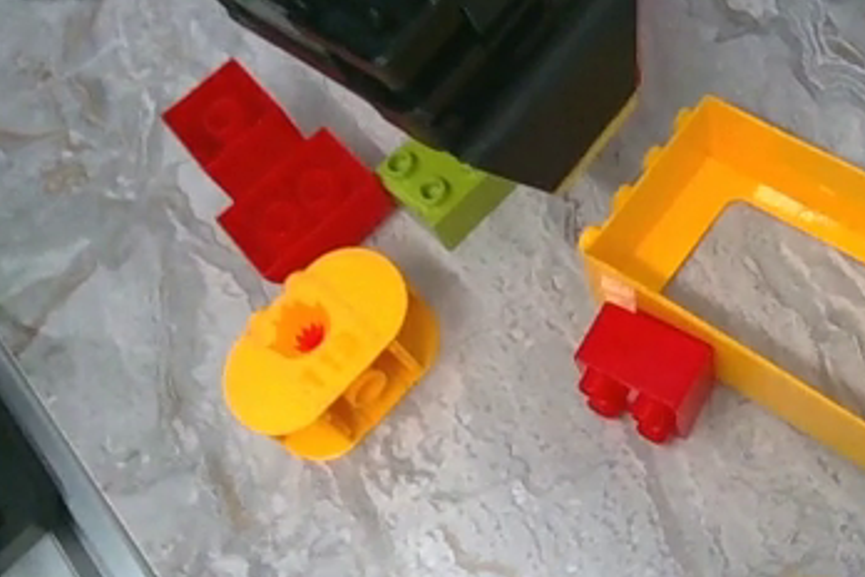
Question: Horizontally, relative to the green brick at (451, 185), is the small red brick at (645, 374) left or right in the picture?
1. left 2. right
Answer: 2.

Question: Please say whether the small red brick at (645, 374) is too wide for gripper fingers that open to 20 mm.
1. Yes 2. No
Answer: 1.

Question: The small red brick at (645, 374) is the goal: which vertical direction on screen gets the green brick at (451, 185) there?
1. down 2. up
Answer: 1.

